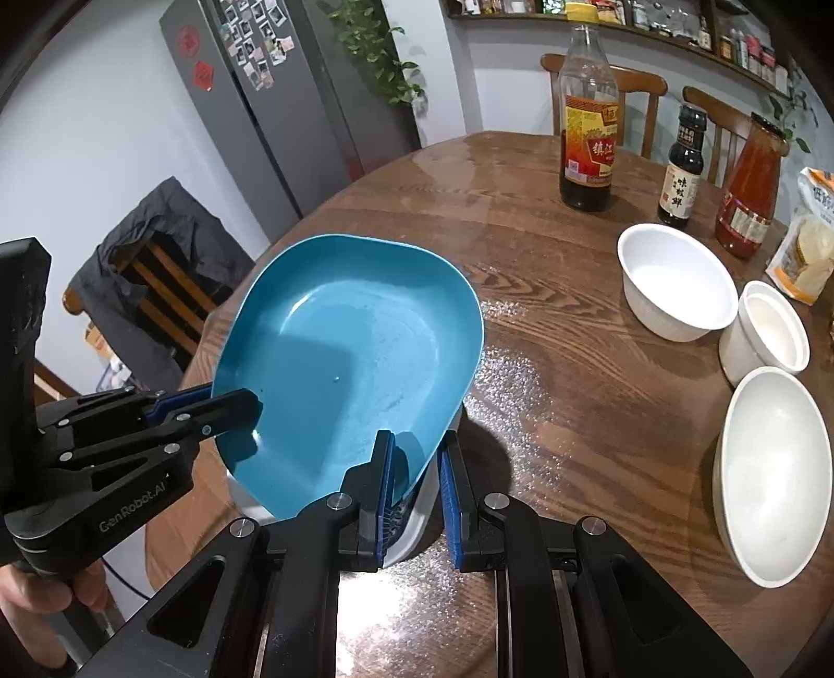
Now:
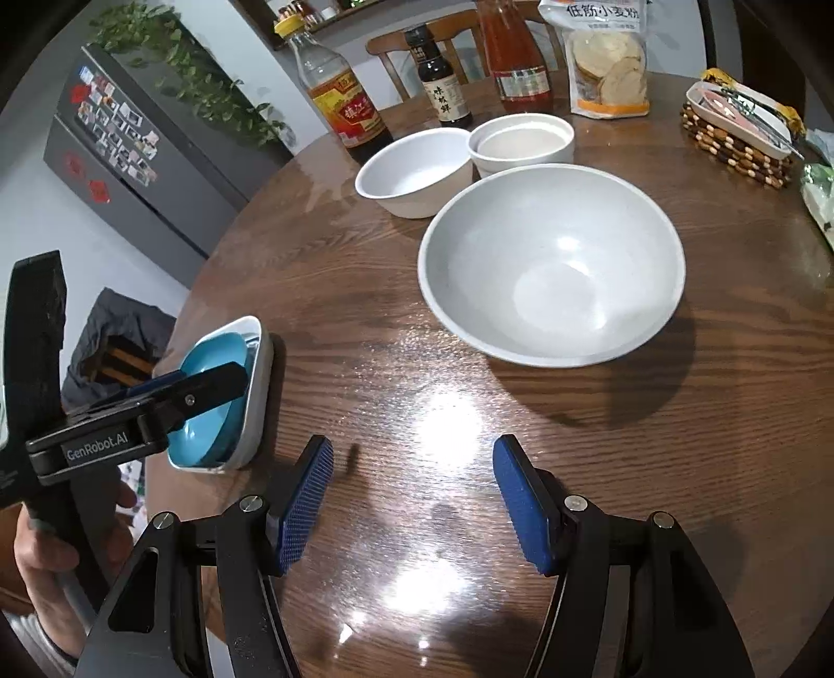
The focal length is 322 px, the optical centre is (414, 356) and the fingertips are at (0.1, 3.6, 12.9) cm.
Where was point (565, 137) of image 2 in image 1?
[801, 354]
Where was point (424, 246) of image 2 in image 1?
[727, 433]
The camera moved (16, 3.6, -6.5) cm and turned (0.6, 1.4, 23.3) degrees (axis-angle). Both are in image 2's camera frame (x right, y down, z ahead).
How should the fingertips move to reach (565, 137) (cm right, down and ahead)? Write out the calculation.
Match in image 1: (801, 354)
Lens distortion: too large to triangulate
Estimated depth: about 18.3 cm
Right of the camera: about 11.5 cm
Down from the camera: about -16.6 cm
From the fingertips = (right, down, depth) - fingertips = (11.5, -16.6, 18.3) - (0.1, 3.6, 12.9) = (11.4, -20.2, 5.4) cm
Is that point where the fingertips would close? no
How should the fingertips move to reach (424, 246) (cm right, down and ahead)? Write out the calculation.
Match in image 1: (727, 433)
Lens distortion: too large to triangulate
Estimated depth: about 17.4 cm
Right of the camera: about 0.6 cm
Down from the camera: about -6.2 cm
From the fingertips = (right, down, depth) - fingertips = (0.6, -6.2, 17.4) - (0.1, 3.6, 12.9) = (0.5, -9.8, 4.5) cm
Is that point where the fingertips would close? no
